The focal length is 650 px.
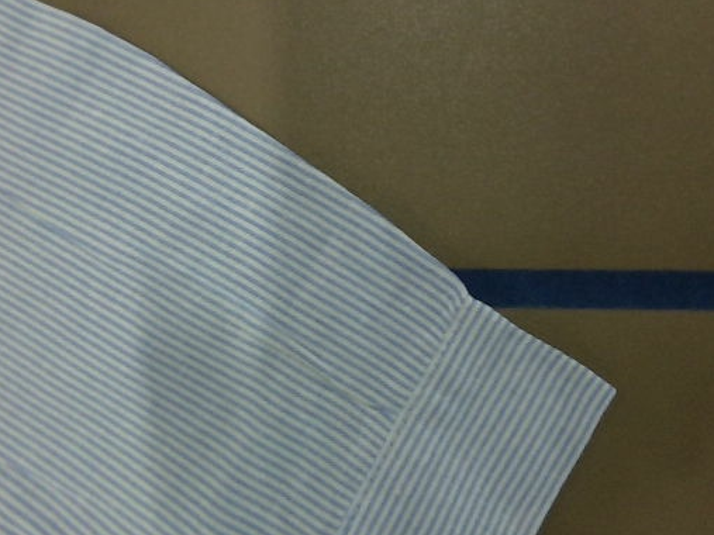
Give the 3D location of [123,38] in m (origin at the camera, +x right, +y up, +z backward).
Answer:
(-0.063, 0.062, -0.177)

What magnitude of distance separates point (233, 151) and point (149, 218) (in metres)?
0.028

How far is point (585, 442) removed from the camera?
0.527ft

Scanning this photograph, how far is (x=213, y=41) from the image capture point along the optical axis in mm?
174

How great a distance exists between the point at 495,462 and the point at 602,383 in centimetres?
3.3

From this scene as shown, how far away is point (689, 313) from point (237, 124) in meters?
0.125

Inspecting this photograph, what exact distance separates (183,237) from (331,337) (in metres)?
0.047

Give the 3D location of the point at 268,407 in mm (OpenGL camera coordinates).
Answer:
(-23, -36, -169)

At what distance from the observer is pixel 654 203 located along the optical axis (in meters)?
0.161

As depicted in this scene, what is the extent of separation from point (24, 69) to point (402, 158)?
10.6 centimetres

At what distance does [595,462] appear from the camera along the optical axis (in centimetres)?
16.0

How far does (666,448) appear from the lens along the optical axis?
0.159m

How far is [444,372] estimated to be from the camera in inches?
6.48

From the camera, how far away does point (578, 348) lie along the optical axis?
162mm

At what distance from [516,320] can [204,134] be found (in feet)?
0.310

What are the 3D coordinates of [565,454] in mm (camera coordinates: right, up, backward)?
(52, -47, -161)

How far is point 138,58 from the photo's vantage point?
17.6 centimetres

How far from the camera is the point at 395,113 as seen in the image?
0.554 feet
